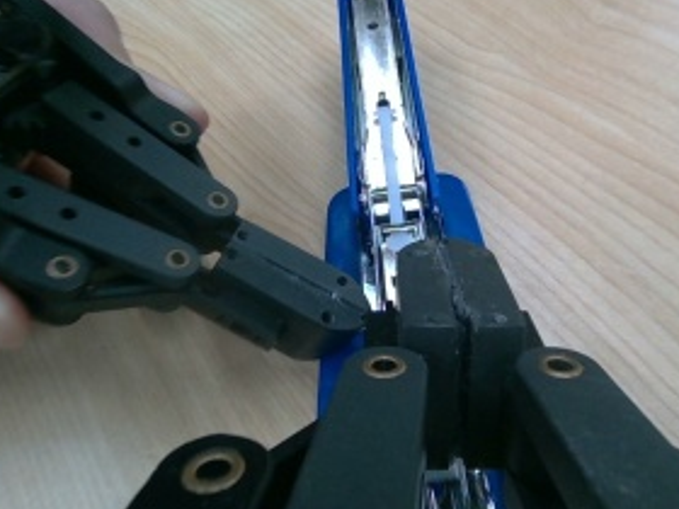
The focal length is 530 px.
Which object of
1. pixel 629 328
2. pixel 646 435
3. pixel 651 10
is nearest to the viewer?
pixel 646 435

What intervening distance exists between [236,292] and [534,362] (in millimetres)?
77

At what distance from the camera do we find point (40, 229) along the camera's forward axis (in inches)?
4.44

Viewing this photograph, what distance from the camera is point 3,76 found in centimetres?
11.8

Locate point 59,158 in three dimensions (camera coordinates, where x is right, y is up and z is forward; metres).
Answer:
(-0.069, 0.024, 0.138)

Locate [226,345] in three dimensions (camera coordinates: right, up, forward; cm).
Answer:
(-3.5, -2.9, 17.0)

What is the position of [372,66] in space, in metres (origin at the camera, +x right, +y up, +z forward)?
(0.012, 0.064, 0.180)

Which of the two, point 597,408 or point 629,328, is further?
point 629,328

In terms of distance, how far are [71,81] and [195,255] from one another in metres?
0.053

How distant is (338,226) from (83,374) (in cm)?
9.3

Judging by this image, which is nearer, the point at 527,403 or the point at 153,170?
the point at 527,403

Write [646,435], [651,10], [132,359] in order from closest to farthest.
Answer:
[646,435] < [132,359] < [651,10]

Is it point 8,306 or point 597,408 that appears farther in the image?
point 8,306

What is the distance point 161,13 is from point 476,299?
28.4 centimetres

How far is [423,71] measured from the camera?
0.229 m

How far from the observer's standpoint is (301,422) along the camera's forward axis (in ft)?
0.493

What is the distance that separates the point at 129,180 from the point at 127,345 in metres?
0.068

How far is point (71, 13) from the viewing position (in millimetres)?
152

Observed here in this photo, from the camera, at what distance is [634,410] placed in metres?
0.058

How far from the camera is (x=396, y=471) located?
0.174 feet

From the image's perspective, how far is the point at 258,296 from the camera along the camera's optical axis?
0.126 meters

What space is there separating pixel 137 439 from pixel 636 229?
0.167 metres

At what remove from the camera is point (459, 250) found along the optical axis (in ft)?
0.315
